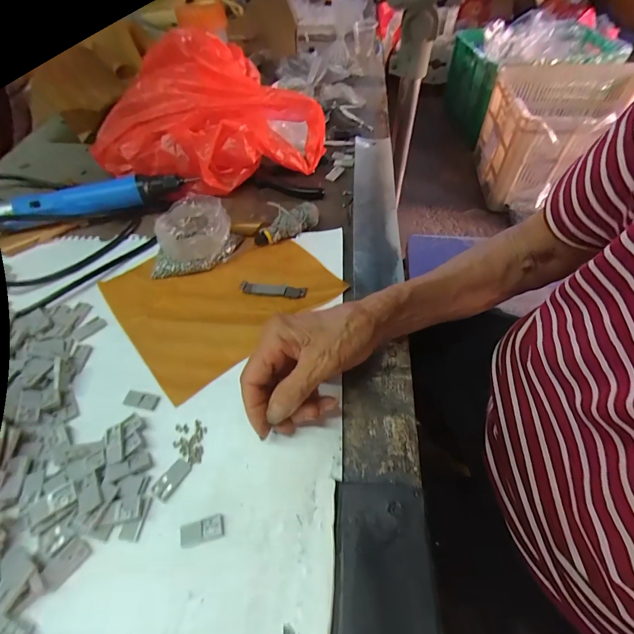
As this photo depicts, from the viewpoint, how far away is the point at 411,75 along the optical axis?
2.120ft

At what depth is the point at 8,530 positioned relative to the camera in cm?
23.7

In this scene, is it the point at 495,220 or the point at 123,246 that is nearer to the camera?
the point at 123,246

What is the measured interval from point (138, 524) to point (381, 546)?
0.532 feet

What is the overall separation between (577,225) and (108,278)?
1.443 ft

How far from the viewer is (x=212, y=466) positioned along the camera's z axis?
0.847 feet

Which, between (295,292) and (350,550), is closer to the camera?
(350,550)

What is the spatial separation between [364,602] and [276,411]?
121mm

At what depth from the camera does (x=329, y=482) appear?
9.72 inches

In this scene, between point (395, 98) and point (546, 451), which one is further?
point (395, 98)

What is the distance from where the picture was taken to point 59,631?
209 mm

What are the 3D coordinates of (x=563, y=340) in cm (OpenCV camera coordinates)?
(17.7, 1.7, 25.2)

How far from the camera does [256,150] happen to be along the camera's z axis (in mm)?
432

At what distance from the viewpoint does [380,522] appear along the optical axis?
0.738 feet

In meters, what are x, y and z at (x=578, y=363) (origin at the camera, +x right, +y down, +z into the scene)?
(0.178, 0.032, 0.239)

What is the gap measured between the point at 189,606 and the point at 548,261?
38.2 cm

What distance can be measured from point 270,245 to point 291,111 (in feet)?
0.678

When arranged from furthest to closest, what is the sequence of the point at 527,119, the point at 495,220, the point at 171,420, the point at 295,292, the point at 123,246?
the point at 495,220 > the point at 527,119 > the point at 123,246 > the point at 295,292 > the point at 171,420

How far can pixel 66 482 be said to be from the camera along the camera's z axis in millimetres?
251

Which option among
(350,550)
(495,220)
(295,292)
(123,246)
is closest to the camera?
(350,550)

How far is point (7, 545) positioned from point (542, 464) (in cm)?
37.5

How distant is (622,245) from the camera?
20.9 cm

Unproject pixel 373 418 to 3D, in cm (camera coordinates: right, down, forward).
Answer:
(4.5, 8.0, 27.7)
